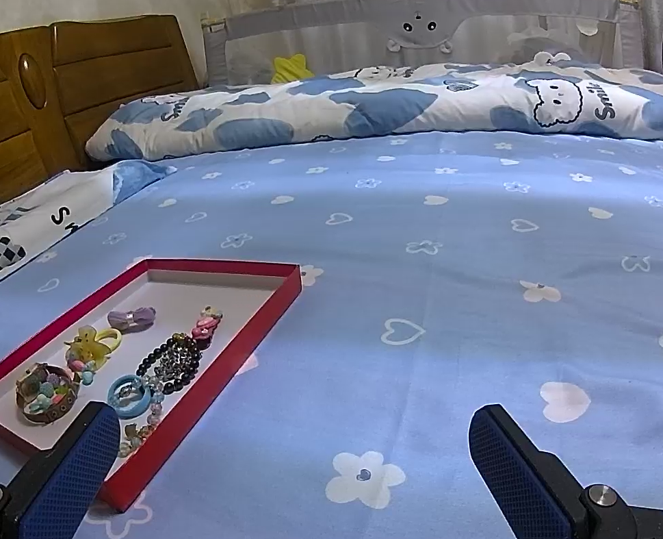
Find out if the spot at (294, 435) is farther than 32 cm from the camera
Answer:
No.
